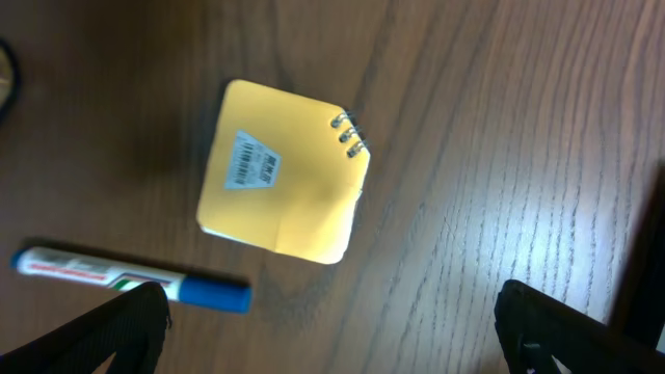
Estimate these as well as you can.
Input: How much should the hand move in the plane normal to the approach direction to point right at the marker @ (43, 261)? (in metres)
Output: 0.162 metres to the left / 0.046 metres down
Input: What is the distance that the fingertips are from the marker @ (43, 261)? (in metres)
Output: About 0.187 metres
